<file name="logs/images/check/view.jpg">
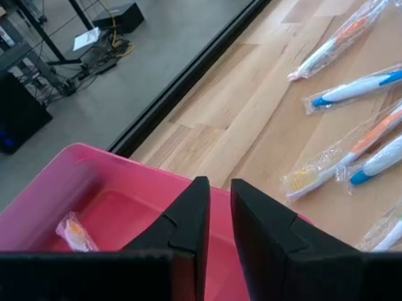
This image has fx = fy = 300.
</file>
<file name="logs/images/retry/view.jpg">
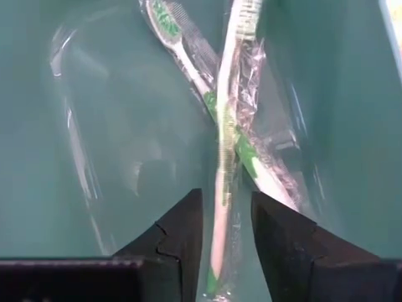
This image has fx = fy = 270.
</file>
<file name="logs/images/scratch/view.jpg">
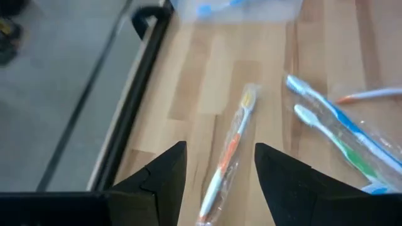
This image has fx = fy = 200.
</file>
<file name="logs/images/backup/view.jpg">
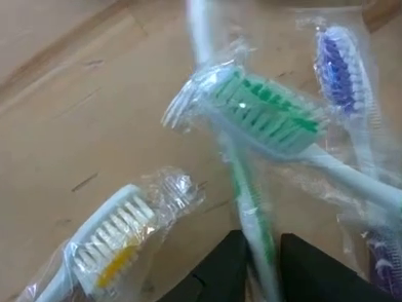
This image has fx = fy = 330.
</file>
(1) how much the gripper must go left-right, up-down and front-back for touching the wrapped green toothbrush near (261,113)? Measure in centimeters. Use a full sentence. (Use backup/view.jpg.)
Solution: The gripper-frame move from the fingertips to the wrapped green toothbrush near (261,113) is 0 centimeters to the left, 4 centimeters up and 1 centimeter back.
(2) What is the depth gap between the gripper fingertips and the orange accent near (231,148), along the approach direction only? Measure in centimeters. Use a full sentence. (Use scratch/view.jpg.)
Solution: Moving straight along its axis, the tool tip reaches the level of the orange accent near (231,148) after 14 centimeters.
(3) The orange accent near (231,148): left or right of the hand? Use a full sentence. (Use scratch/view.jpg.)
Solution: Aligning the TCP with the orange accent near (231,148) requires a shift to the right.
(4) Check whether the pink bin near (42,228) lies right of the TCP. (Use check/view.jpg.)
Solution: No.
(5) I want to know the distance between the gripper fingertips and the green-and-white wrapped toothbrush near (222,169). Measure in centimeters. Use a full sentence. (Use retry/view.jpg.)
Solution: The separation between the fingertips and the green-and-white wrapped toothbrush near (222,169) measures 6 centimeters.
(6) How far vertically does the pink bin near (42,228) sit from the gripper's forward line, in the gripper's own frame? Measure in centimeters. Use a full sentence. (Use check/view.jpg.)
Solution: On the wrist cam picture, the pink bin near (42,228) is away from where the fingers aim, vertically, by 12 centimeters down.
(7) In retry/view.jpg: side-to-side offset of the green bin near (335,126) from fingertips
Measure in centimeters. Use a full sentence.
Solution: Centering the tool tip on the green bin near (335,126) calls for a sideways translation of 6 centimeters to the right.
